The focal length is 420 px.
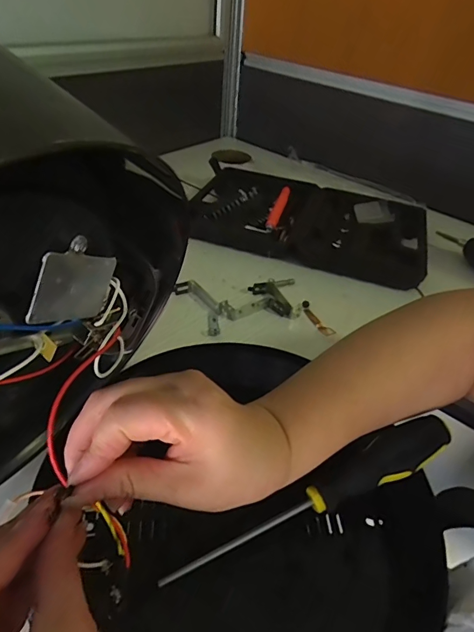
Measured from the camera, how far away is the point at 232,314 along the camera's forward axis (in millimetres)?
457

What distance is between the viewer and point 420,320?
30.8 centimetres

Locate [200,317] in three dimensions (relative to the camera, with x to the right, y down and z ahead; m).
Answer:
(-0.040, 0.001, 0.460)

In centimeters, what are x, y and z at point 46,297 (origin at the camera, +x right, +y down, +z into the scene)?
(-10.6, -1.0, 23.4)

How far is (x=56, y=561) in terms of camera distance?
174 millimetres

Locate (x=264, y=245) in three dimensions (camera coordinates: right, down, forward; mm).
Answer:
(37, -94, 557)

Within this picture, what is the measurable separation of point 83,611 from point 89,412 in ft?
0.262

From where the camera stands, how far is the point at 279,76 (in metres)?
0.781

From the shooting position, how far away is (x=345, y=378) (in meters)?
0.272

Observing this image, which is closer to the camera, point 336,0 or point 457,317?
point 457,317

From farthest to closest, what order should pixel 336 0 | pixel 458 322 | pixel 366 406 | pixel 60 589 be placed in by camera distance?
pixel 336 0, pixel 458 322, pixel 366 406, pixel 60 589

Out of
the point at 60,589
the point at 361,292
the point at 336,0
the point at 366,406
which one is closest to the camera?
the point at 60,589

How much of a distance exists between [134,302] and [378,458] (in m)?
0.217

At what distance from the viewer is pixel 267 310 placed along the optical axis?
478 millimetres

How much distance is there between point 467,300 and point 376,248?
0.261m

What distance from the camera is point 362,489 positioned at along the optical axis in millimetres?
273

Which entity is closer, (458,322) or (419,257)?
(458,322)

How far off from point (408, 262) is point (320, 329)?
0.161 metres

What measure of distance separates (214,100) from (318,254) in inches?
20.64

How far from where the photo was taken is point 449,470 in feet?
1.906

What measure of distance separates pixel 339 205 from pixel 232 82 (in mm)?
401

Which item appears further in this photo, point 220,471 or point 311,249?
point 311,249

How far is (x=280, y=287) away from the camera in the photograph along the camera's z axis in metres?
0.516
